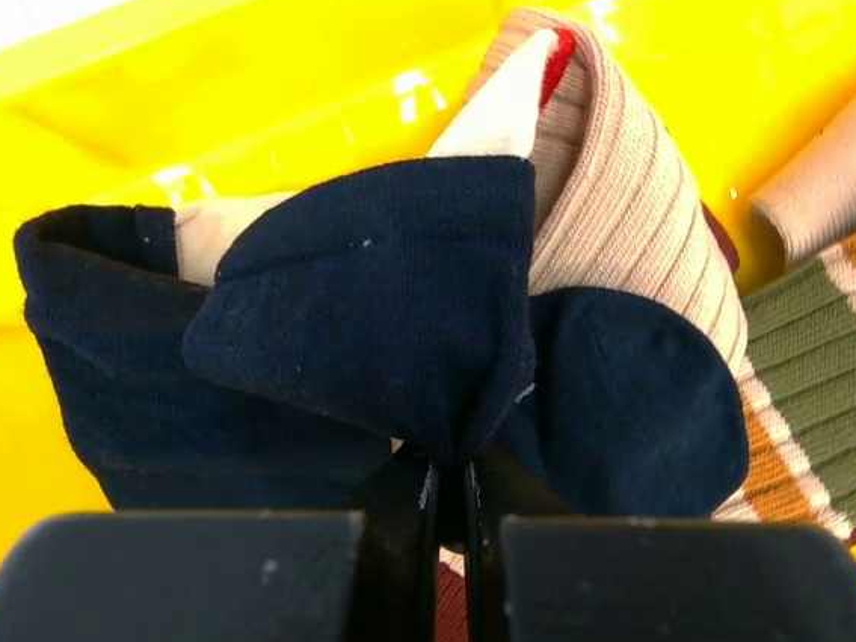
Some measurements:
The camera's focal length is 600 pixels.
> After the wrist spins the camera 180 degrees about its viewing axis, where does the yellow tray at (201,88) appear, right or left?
Right
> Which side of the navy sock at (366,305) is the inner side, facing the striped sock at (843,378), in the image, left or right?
Right
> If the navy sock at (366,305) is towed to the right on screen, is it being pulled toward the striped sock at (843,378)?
Yes
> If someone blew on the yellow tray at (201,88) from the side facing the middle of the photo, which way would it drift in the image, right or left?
Left
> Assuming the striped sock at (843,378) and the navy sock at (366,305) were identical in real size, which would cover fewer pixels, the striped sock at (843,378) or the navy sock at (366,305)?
The striped sock
